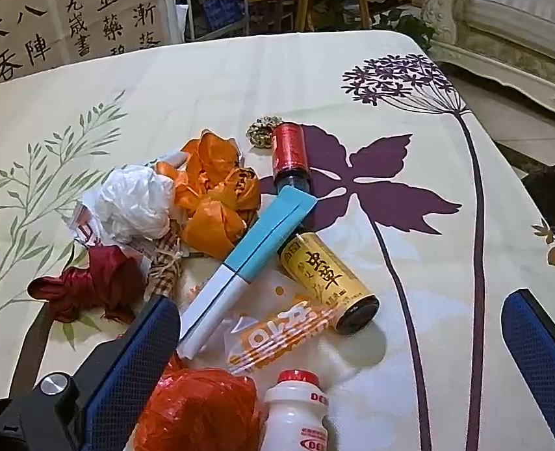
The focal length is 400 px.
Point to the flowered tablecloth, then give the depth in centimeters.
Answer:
(431,141), 27.1 centimeters

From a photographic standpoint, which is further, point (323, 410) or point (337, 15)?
point (337, 15)

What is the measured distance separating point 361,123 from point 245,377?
0.22 metres

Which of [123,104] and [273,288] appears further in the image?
[123,104]

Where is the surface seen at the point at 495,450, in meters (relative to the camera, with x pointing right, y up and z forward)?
(0.086, -0.098, 0.130)

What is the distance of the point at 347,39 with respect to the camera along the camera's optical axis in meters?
0.42

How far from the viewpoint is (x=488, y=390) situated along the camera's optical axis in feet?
0.49

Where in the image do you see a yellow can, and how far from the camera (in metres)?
(330, 281), 0.176 metres

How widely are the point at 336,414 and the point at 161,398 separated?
7.4 centimetres

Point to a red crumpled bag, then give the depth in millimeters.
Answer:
(197, 427), 117 millimeters

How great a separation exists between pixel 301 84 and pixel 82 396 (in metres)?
0.33

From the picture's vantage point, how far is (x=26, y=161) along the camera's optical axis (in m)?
0.31

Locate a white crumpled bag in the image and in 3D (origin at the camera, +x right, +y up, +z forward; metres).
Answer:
(136, 204), at (-0.069, 0.009, 0.188)

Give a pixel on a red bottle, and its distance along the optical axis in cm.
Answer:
(289,151), 24.7 cm

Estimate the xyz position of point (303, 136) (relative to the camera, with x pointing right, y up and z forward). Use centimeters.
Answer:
(1.9, 6.6, 29.0)

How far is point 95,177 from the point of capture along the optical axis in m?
0.28

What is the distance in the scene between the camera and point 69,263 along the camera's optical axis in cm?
22.5

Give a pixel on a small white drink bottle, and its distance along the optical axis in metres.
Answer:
(296, 421), 0.134 metres

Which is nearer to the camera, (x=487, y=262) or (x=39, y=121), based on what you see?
(x=487, y=262)

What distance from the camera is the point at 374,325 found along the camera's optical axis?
182mm

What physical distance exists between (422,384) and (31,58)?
1035 millimetres

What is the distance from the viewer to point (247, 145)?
28.9 centimetres

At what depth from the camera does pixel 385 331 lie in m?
0.18
